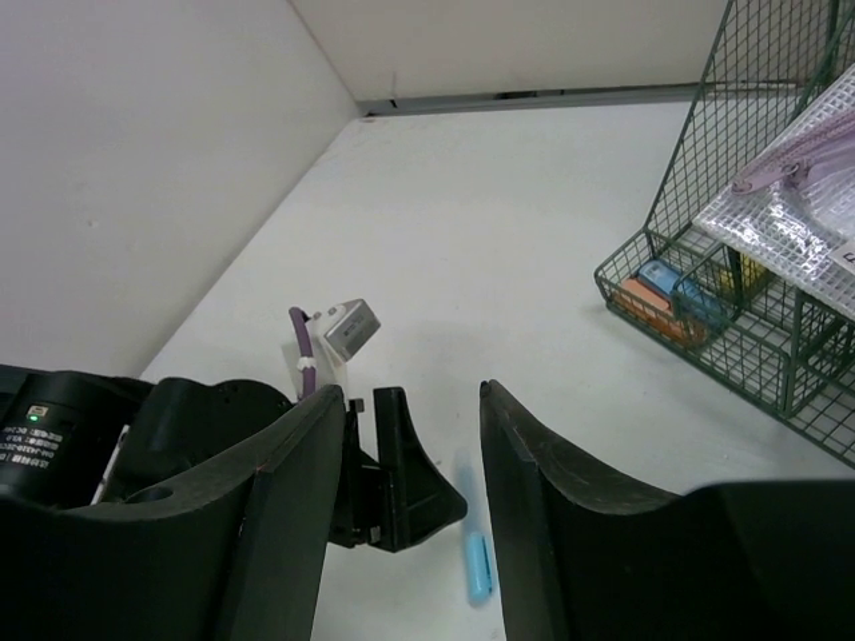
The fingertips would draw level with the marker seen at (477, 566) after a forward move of 1.2 inches.
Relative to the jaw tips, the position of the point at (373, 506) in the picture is lower.
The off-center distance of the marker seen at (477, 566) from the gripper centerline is 1.6 inches to the right.
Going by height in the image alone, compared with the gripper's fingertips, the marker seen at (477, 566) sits lower.
